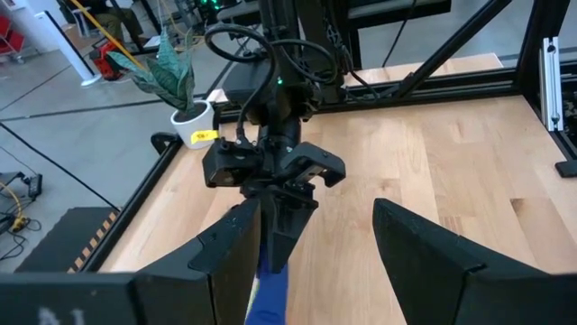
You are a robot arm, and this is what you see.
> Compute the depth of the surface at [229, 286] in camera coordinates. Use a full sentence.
In this image, the depth of the surface at [229, 286] is roughly 7.0 centimeters.
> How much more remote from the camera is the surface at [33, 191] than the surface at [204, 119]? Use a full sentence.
Relative to the surface at [204, 119], the surface at [33, 191] is further back by 169.0 centimeters.
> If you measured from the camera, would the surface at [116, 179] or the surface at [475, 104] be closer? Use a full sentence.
Of the surface at [116, 179] and the surface at [475, 104], nearest the camera position is the surface at [475, 104].
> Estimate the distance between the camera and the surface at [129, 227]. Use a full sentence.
The estimated depth of the surface at [129, 227] from the camera is 55.2 centimeters.
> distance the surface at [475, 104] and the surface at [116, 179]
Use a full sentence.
Going straight from the surface at [475, 104] to the surface at [116, 179] covers 243.8 centimeters.
